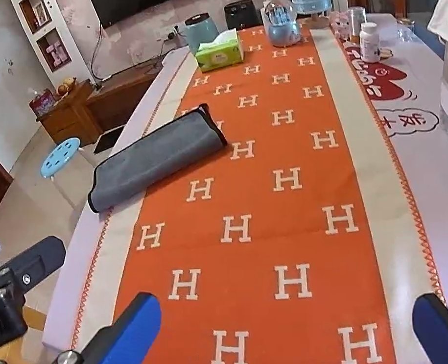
distance camera pixel (445, 10)
Round it.
Approx. 28 centimetres.
Given pixel (261, 303) and pixel (430, 344), return the one farther from the camera.
Pixel (261, 303).
I want the depth gap: how far behind pixel (257, 353) is pixel (152, 57)? Round it.
Approx. 226 centimetres.
